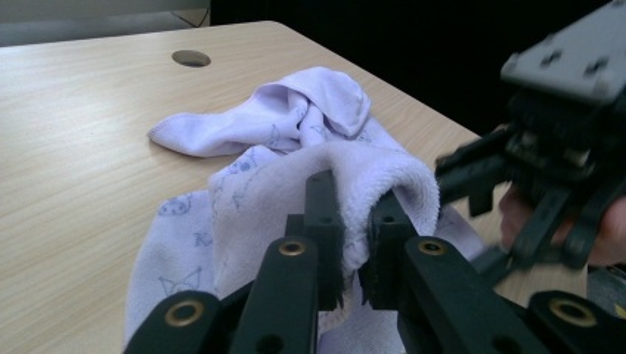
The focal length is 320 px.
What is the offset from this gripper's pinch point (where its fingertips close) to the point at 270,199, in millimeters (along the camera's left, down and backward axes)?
(27, 2, -18)

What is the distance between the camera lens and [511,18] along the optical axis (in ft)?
2.60

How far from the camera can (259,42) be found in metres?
0.53

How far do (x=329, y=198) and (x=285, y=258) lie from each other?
0.03m

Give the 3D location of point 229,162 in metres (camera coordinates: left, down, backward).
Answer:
(0.079, -0.014, -0.305)

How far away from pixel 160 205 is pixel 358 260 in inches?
8.03

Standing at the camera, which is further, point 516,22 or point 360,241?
point 516,22

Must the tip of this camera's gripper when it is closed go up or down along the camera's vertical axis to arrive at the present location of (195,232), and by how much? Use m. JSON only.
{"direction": "down", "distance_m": 0.031}

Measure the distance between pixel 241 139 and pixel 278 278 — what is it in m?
0.25

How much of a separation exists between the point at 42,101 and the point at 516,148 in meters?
0.40

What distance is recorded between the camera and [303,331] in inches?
1.87

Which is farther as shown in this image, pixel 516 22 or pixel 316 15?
pixel 316 15

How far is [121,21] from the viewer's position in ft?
5.39

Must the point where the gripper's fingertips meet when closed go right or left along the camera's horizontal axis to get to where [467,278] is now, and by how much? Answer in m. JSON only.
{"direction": "right", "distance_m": 0.018}

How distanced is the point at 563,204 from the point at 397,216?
0.14 m

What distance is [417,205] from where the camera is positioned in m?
0.11

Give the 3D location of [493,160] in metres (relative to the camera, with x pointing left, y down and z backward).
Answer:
(-0.119, -0.011, -0.211)

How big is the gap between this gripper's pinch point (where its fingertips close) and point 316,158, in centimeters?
1.8

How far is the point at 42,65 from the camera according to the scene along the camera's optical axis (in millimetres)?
336

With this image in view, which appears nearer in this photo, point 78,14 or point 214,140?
point 214,140

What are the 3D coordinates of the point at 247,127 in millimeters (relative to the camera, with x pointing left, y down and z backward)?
(62, -46, -300)

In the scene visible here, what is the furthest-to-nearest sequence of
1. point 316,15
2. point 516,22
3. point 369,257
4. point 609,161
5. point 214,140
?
point 316,15 > point 516,22 > point 214,140 > point 609,161 > point 369,257

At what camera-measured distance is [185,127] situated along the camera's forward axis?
29.0 centimetres

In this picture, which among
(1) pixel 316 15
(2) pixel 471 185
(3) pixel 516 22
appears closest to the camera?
(2) pixel 471 185

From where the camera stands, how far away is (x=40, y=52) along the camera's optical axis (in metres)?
0.35

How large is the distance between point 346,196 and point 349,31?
44.40 inches

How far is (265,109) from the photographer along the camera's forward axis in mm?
348
